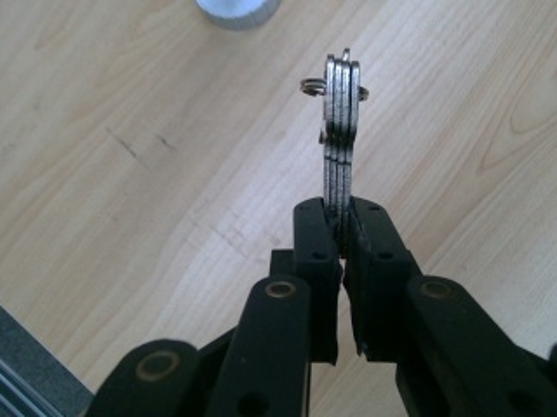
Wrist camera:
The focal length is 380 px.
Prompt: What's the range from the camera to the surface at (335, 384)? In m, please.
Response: Close to 0.235m.

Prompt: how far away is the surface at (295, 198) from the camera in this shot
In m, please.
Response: 0.241m or so.

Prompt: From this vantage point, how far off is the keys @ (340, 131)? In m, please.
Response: I'd estimate 0.091m.

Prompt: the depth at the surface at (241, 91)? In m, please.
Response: Roughly 0.247m from the viewpoint.

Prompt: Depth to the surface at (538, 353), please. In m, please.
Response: Somewhere near 0.214m.

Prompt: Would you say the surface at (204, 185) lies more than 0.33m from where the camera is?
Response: Nope

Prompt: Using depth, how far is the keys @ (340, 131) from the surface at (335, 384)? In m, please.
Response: About 0.195m.

